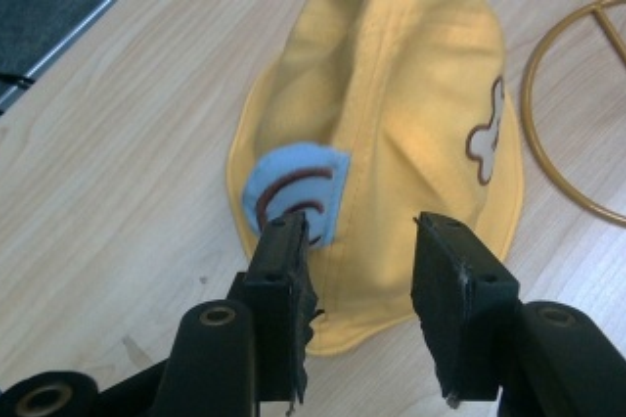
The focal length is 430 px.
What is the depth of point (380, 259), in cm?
18.4
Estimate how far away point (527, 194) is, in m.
0.26
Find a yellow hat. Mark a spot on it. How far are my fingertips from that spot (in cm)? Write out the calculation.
Where the fingertips would meet: at (358, 263), depth ~ 11.4 cm
Yellow hat: at (376, 141), depth ~ 16.6 cm
Forward = object depth - fingertip depth = 16.6 - 11.4 = 5.2 cm
Right of the fingertips ~ 1.1 cm
Down from the fingertips ~ -4.4 cm
Straight-line distance = sqrt(forward**2 + right**2 + down**2) = sqrt(5.2**2 + 1.1**2 + (-4.4)**2) = 6.9 cm
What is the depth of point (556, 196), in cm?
26.0
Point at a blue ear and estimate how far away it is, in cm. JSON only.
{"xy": [298, 175], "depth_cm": 16.2}
